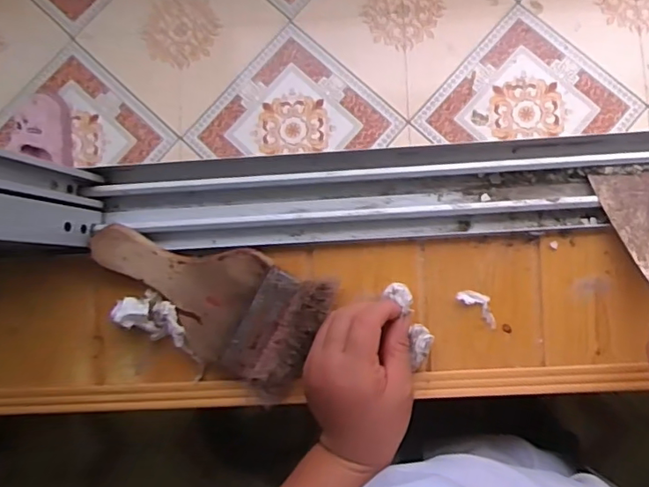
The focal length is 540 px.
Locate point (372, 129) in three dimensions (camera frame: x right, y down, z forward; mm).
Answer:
(126, -290, 1368)

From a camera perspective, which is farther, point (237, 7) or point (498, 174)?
point (237, 7)

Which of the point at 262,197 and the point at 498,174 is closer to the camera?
the point at 498,174

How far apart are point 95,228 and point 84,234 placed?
1.5 cm

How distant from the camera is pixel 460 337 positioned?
1.403ft

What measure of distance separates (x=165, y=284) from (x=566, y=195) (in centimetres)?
32.8

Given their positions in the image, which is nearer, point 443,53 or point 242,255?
point 242,255

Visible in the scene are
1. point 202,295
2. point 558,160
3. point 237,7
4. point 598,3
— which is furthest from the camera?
point 237,7

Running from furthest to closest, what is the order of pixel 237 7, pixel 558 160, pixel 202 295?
1. pixel 237 7
2. pixel 202 295
3. pixel 558 160

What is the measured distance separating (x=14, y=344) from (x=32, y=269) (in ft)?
0.210

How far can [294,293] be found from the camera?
435 mm

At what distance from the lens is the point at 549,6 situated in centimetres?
126.5

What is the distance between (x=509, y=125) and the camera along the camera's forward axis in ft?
4.203

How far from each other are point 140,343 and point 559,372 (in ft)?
1.129

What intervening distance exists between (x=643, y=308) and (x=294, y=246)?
0.283 metres

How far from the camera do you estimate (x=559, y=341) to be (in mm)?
410

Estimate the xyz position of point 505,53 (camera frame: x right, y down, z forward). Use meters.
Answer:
(0.451, -0.477, 1.288)

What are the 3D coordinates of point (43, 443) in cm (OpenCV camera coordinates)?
(-63.0, 45.7, 142.1)

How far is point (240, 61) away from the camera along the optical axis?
1461 mm

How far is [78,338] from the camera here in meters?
0.507

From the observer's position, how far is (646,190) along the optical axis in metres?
0.385

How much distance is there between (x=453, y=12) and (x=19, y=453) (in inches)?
57.04

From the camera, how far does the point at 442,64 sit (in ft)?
4.364
